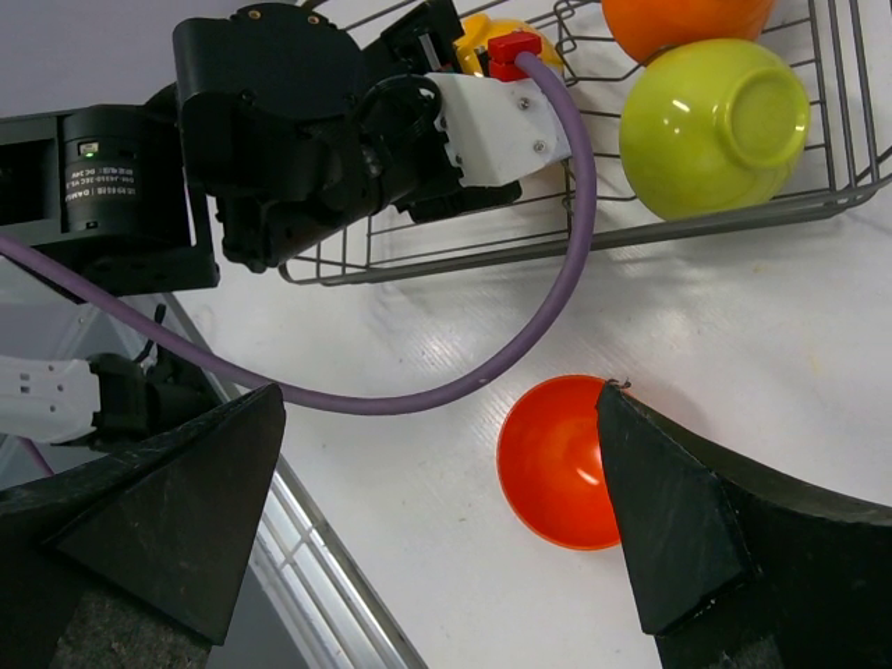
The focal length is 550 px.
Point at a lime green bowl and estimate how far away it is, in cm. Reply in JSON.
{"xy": [717, 117], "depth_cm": 28.4}
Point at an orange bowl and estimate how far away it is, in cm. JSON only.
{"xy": [549, 467], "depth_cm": 39.5}
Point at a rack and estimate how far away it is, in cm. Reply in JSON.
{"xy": [823, 38], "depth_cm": 36.5}
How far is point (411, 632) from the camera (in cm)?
45.7
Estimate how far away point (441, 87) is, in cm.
24.9
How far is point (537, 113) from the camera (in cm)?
24.6
